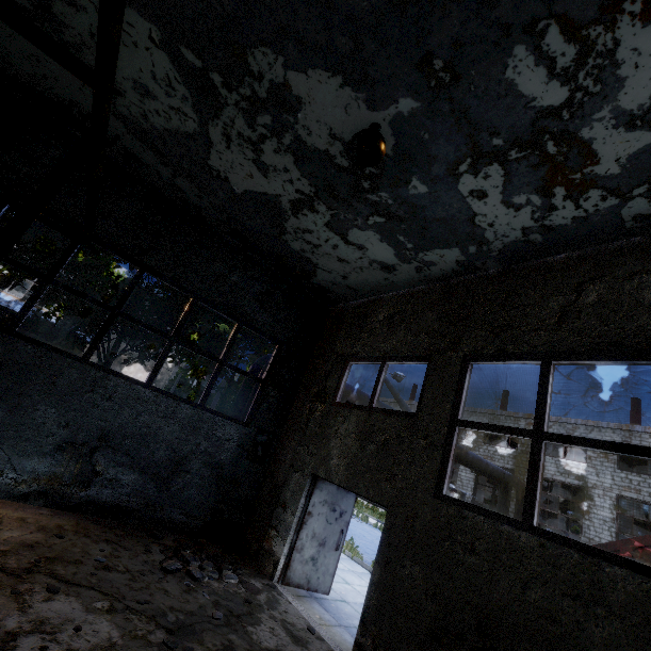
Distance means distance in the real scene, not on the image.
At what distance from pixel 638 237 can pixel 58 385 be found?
1026 cm

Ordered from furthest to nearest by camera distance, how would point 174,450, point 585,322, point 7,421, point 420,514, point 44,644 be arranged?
point 174,450 → point 7,421 → point 420,514 → point 585,322 → point 44,644

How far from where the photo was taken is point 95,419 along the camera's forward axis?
701 centimetres

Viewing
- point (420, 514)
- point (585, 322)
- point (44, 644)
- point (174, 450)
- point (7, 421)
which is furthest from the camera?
point (174, 450)

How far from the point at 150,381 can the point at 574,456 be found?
3678 cm

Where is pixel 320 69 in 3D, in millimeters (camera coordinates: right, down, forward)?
(-69, -3293, 4348)

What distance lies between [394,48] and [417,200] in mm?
2302

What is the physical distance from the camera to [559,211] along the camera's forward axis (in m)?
5.01

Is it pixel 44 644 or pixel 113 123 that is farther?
pixel 113 123

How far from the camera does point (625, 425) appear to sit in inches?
885

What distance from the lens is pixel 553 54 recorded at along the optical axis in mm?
3427

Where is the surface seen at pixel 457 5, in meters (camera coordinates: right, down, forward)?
(1.31, -3.16, 3.34)

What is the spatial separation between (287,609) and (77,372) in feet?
19.8

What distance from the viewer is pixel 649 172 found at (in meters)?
4.11

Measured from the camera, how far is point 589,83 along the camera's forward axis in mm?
3538

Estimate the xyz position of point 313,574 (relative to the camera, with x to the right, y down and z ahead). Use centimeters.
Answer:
(-25, 538, 743)

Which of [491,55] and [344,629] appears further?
[344,629]

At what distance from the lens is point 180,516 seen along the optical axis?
25.6 ft

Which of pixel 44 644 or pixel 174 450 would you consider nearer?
pixel 44 644

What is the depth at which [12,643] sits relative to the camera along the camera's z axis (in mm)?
3312

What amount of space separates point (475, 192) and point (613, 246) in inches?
87.3

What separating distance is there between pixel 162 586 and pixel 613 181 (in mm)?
8605

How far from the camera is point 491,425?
528cm
